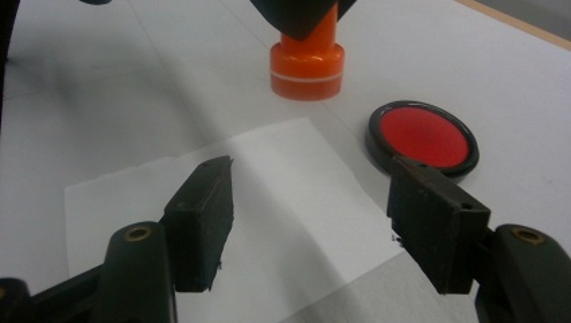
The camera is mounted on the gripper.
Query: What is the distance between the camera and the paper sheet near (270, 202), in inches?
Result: 6.2 inches
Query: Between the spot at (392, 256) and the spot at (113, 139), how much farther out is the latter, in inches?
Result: 1.4 inches
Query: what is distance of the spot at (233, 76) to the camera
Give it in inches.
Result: 9.1 inches
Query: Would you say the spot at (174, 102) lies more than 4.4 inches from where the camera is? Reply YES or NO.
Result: YES
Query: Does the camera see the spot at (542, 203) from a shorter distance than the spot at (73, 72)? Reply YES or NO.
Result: YES
